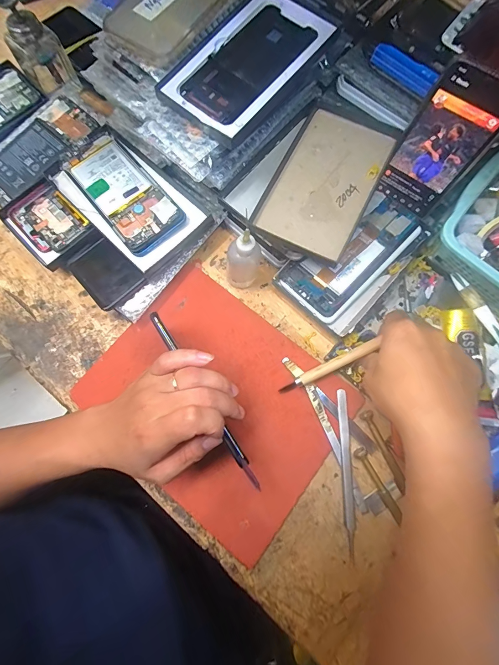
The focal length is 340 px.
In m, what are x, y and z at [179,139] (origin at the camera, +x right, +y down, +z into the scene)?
(-0.068, -0.187, 0.306)

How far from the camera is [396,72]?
33.3 centimetres

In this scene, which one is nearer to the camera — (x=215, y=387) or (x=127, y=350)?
(x=215, y=387)

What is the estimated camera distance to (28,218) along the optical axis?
0.373m

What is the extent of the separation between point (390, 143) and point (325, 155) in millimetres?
68

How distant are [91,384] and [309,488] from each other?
0.256 meters

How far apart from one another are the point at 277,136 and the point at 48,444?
400 millimetres

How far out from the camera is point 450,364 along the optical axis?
288mm

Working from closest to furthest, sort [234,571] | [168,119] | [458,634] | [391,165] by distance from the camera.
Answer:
[458,634] → [168,119] → [234,571] → [391,165]

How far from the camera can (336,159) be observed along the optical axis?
1.168 feet

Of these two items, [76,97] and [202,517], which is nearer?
[202,517]

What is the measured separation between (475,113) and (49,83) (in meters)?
0.524

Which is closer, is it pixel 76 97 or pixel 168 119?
pixel 168 119

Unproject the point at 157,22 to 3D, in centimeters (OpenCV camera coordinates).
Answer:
(-8.7, -29.4, 28.8)

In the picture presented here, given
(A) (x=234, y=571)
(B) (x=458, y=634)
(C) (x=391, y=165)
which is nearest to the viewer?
(B) (x=458, y=634)

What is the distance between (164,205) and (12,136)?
0.227 m

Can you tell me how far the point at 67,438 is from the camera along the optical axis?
31.9 centimetres

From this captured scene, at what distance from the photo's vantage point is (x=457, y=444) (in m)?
0.251

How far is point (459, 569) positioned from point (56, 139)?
1.847ft

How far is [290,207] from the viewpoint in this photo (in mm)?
349

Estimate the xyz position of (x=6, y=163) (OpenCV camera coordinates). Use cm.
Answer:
(-30.1, -21.0, 38.0)

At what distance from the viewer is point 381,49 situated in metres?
0.320

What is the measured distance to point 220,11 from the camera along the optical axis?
30.4 centimetres
